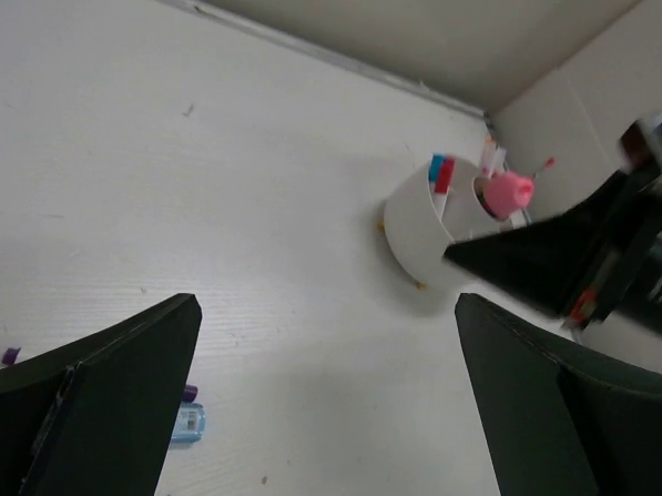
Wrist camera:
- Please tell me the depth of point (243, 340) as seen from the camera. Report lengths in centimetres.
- About 36.8 centimetres.
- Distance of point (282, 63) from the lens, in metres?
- About 0.558 metres.
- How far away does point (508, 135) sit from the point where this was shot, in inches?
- About 34.2 inches.
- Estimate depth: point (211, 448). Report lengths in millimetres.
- About 317 millimetres.
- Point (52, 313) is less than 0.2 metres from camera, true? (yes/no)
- No.
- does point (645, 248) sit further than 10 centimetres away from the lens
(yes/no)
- Yes.
